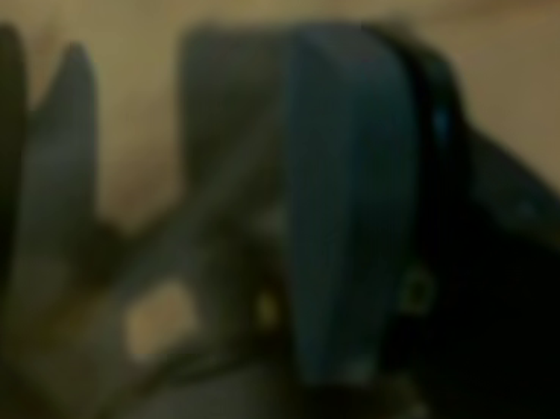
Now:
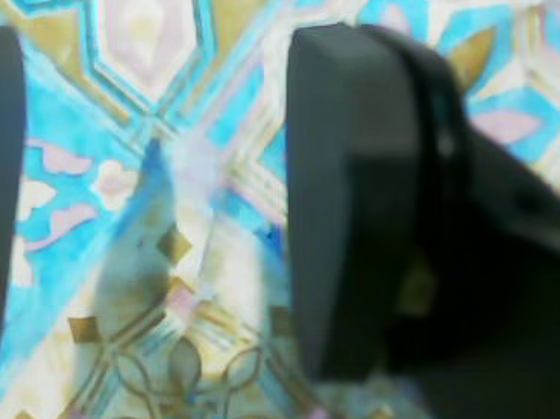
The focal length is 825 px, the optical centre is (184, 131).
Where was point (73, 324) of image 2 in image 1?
out of view
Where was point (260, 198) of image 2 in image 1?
out of view
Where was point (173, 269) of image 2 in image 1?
out of view
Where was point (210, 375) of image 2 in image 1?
out of view
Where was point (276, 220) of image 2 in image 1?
out of view
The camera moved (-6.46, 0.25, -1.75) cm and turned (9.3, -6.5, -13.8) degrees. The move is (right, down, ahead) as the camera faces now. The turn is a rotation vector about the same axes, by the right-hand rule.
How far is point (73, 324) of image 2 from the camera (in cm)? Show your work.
Match in image 1: out of view, so can't triangulate
Depth ≈ 21.9 cm
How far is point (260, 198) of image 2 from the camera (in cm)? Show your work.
Match in image 1: out of view, so can't triangulate
Depth ≈ 20.5 cm
